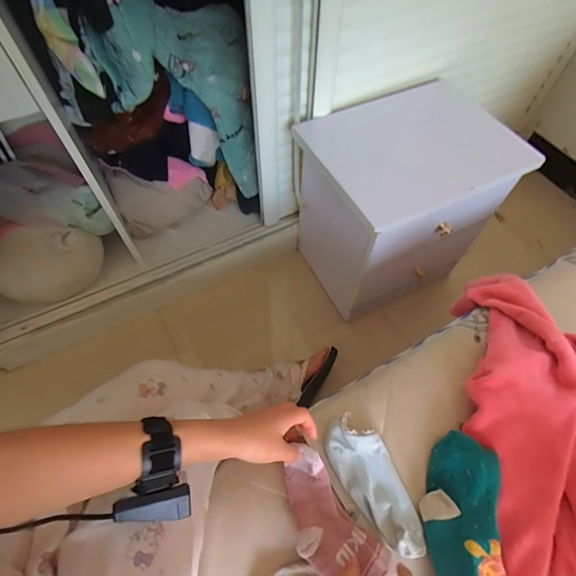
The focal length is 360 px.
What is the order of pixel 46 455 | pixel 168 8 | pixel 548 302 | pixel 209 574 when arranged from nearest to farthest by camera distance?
1. pixel 46 455
2. pixel 209 574
3. pixel 548 302
4. pixel 168 8

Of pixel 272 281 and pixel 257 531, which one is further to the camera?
pixel 272 281

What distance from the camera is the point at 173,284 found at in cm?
100.2

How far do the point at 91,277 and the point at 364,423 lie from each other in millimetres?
780

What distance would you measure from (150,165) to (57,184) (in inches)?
9.71

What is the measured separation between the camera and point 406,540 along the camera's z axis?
1.376ft

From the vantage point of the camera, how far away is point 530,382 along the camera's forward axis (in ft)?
1.551

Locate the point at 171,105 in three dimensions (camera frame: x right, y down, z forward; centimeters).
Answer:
(-31.0, -48.2, 94.8)

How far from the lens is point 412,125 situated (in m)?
0.831

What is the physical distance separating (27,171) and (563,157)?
173.5cm

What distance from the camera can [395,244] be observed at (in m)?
0.770

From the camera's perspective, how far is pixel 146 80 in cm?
82.5

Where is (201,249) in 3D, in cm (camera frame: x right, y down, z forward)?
(-25.4, -11.2, 104.8)

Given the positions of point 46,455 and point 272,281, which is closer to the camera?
point 46,455

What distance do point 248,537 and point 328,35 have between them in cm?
86.4

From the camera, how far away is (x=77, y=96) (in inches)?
30.92

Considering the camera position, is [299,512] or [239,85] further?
[239,85]

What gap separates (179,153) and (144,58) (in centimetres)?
25.8

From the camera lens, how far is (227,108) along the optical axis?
890 millimetres

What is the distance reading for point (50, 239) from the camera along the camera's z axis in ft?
2.792

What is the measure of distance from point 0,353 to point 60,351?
0.455 feet

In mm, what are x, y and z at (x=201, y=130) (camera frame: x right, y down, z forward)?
(-238, -432, 981)

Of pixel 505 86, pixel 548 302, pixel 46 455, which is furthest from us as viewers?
pixel 505 86
